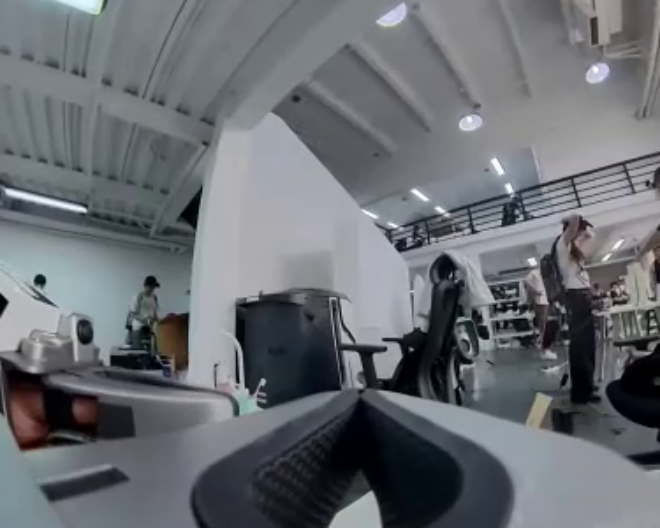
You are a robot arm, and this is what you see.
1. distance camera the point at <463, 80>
about 455.0 centimetres
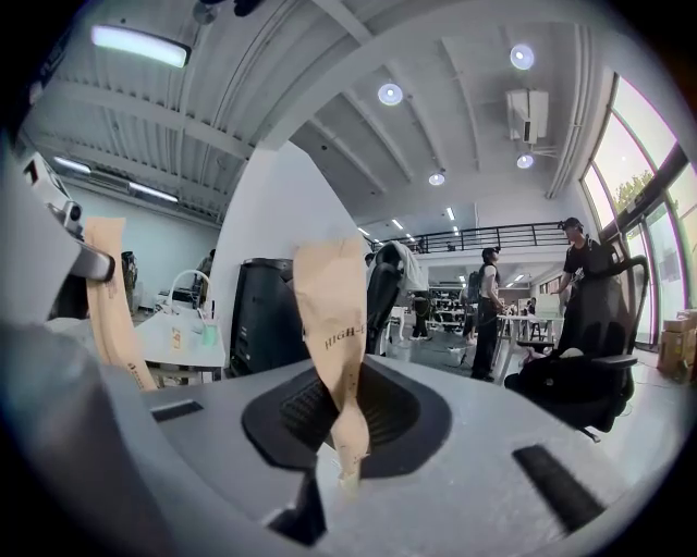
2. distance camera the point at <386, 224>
about 778.1 centimetres
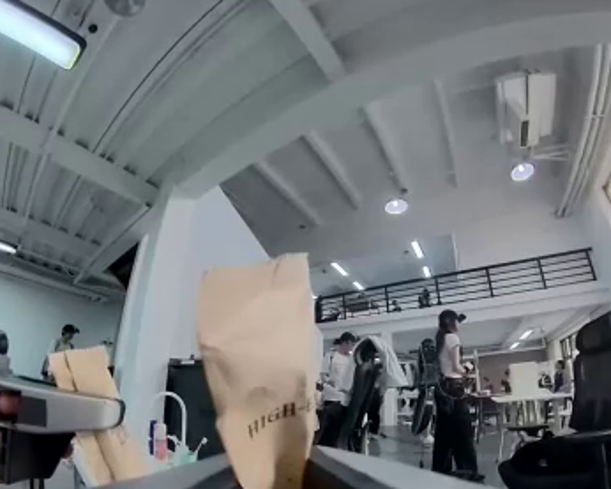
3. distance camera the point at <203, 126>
about 188.2 centimetres
